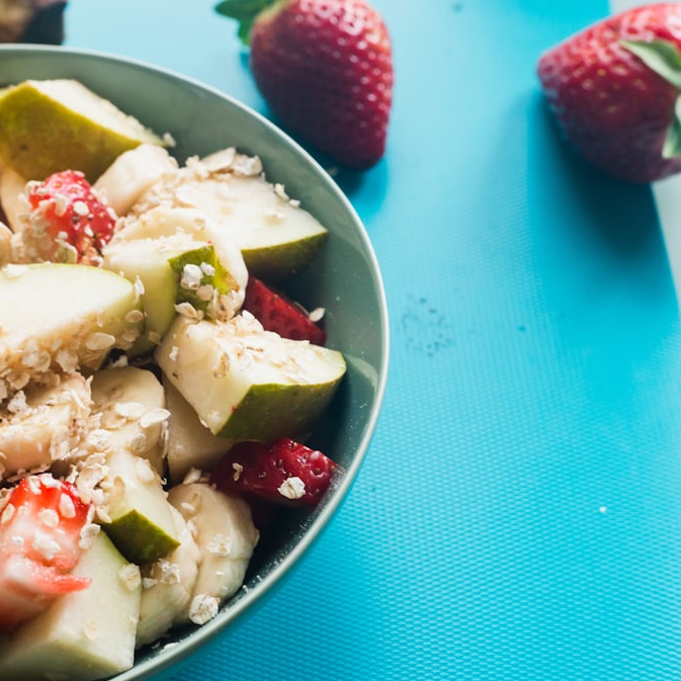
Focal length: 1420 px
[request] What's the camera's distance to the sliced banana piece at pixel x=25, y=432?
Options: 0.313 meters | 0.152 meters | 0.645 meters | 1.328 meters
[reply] 0.313 meters
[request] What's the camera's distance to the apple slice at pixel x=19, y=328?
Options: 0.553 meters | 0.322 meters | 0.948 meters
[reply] 0.322 meters
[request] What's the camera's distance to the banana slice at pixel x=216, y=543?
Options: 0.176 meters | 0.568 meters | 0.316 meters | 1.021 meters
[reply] 0.316 meters
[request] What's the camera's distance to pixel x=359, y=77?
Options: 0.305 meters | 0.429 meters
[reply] 0.429 meters
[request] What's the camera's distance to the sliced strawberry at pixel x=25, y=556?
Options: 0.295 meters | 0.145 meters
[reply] 0.295 meters
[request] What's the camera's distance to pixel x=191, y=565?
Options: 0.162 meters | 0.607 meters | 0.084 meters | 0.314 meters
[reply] 0.314 meters
